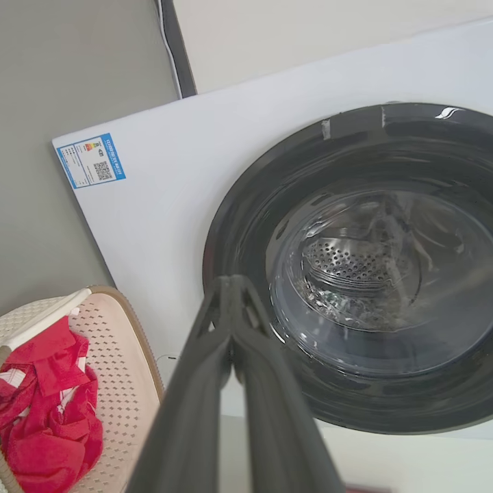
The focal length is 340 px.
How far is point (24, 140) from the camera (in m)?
0.487
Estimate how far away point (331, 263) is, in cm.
48.3
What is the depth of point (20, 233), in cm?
46.9
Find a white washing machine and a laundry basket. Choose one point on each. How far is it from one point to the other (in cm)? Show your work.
White washing machine: at (426, 182), depth ≈ 35.9 cm
Laundry basket: at (103, 320), depth ≈ 46.7 cm
Gap in the image plane ≈ 42.3 cm
Depth gap = 46.7 − 35.9 = 10.8 cm
Total distance = √(gap in the image plane² + depth gap²) = √(42.3² + 10.8²) = 43.7 cm
